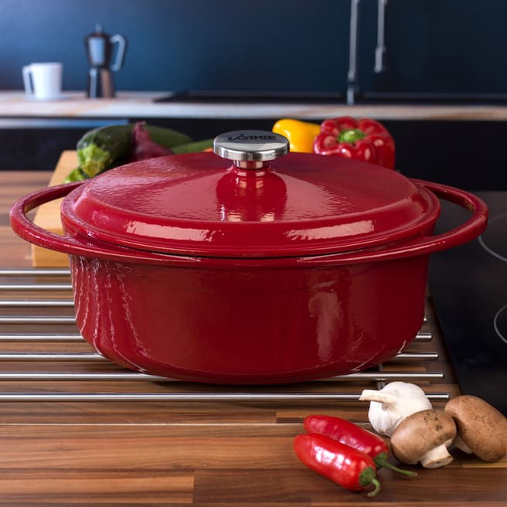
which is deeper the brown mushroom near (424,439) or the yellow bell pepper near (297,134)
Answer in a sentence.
It's the yellow bell pepper.
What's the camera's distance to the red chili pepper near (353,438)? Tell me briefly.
Approximately 817 mm.
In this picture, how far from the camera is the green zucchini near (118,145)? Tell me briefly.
Looks like 1435 mm.
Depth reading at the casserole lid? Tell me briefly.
Close to 872 mm.
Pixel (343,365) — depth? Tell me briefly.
Approximately 881 mm.
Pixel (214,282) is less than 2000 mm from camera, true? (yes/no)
Yes.
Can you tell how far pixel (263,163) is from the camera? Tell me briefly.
Approximately 907 mm.
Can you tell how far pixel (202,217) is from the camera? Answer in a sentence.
It's roughly 852 mm from the lens.
